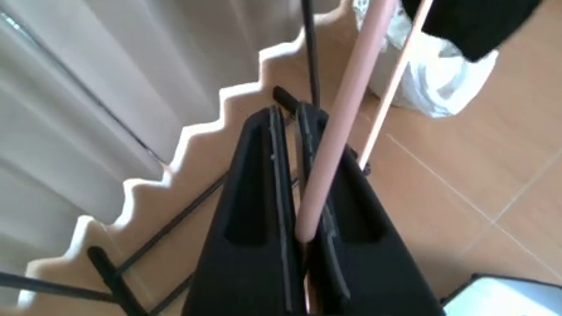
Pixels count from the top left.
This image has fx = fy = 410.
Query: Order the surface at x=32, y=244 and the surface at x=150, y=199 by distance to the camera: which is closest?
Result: The surface at x=32, y=244.
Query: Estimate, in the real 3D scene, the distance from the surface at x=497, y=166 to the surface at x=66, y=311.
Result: 1.322m.
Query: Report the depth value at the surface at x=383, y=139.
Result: 1.279m.
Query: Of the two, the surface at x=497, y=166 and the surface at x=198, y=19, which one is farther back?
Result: The surface at x=497, y=166.
